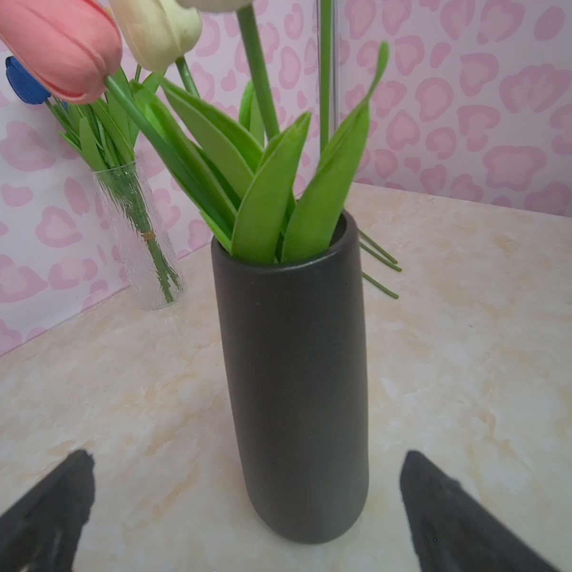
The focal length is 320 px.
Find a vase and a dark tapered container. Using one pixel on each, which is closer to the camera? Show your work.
Vase: pixel (142, 237), depth: about 45.4 cm
Dark tapered container: pixel (291, 308), depth: about 13.2 cm
Depths: 13.2 < 45.4
Closer to the camera: dark tapered container
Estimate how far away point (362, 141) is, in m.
0.11
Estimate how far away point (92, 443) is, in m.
0.33
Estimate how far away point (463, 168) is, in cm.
63.1
